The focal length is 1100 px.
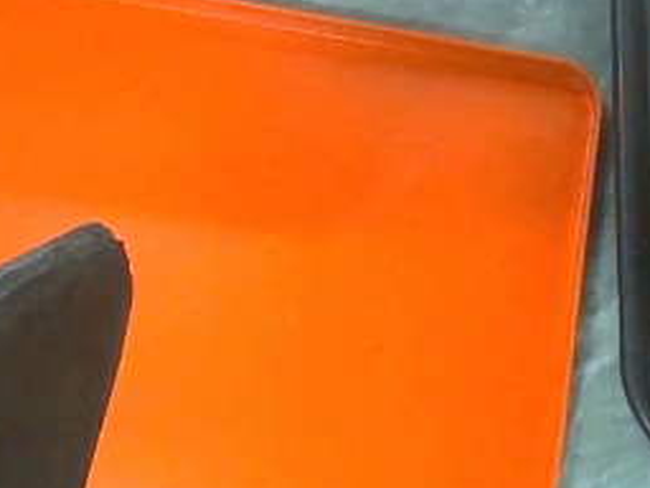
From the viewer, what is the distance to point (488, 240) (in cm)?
34.3

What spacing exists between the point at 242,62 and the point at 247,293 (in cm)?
7.4

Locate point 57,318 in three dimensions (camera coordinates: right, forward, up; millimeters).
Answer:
(-30, 132, -8)

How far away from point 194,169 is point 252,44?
44mm

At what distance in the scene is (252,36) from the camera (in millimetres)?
358

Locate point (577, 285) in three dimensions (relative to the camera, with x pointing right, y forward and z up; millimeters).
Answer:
(78, 333, -13)

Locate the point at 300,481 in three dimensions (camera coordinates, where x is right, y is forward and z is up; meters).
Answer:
(-0.006, 0.339, -0.069)

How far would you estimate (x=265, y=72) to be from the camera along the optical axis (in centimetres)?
35.6

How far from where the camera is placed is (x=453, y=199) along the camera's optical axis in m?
0.345

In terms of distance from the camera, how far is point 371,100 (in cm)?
35.2

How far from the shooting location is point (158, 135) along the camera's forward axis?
1.168 feet

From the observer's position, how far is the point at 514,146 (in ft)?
1.135

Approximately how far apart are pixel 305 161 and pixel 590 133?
9.1 centimetres

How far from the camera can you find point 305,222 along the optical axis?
0.348m

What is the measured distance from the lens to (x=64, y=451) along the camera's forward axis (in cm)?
13.6
